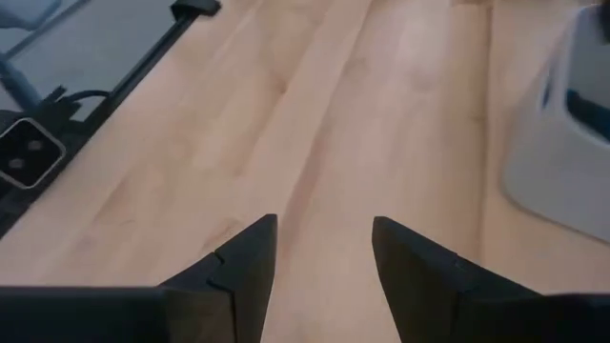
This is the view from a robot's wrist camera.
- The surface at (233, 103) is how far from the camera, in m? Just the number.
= 0.296
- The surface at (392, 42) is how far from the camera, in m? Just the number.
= 0.335
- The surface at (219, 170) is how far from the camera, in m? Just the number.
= 0.255
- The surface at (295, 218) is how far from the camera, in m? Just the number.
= 0.228
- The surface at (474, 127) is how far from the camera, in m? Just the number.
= 0.267
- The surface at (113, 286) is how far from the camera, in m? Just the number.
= 0.208
